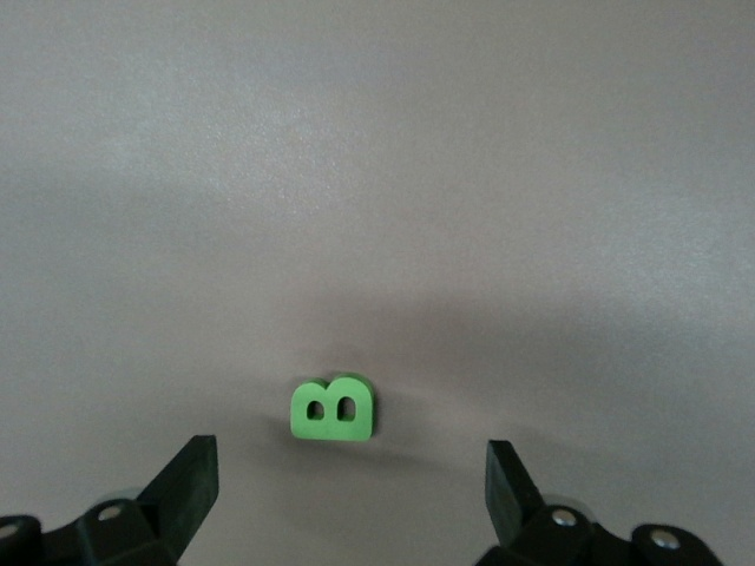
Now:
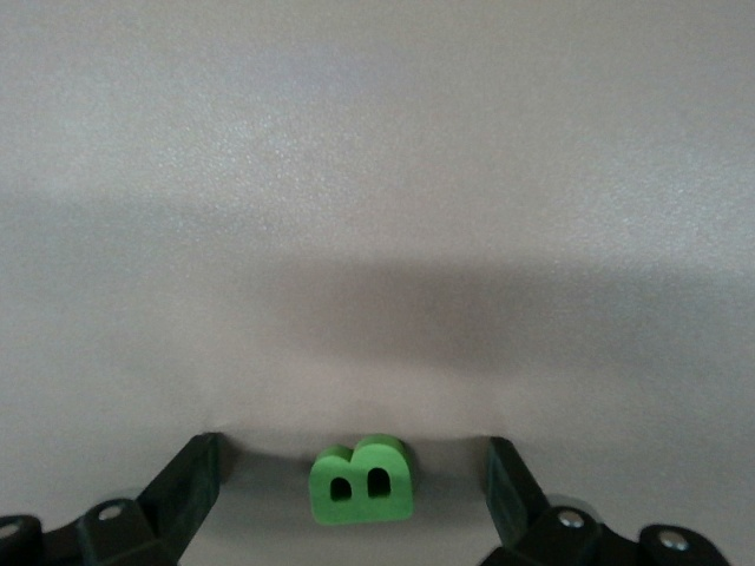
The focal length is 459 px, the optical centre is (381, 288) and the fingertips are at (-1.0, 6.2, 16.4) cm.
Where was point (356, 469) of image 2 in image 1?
[330, 395]
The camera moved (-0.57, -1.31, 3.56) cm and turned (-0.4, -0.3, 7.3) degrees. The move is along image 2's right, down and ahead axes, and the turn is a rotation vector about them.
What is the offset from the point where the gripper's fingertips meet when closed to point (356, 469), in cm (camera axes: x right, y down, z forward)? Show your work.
Same point in image 1: (330, 395)
Lens distortion: small
With the camera's turn undone = (330, 395) rotated by (0.4, 0.3, -7.3) degrees = (346, 397)
Disparity in y = 397 - 469 = -72 px
Pixels from centre = 397 - 288 = 109 px
Depth = (focal length · move down - pixels from centre · move ahead) / disparity = (459 · (-1.31) - 109 · 3.56) / (-72) = (-601.29 - 388.04) / (-72) = -989.33 / (-72) = 13.7 cm
Right of the camera = (x - centre x) · depth / focal length = (356 - 381) · 13.7 / 459 = -0.7 cm
Down from the camera = (y - centre y) · depth / focal length = (469 - 288) · 13.7 / 459 = 5.4 cm
From the fingertips = (right, down, depth) - fingertips = (-0.7, 5.4, 13.7) - (-1.0, 6.2, 16.4) = (0.3, -0.8, -2.7) cm
Between the fingers? maybe
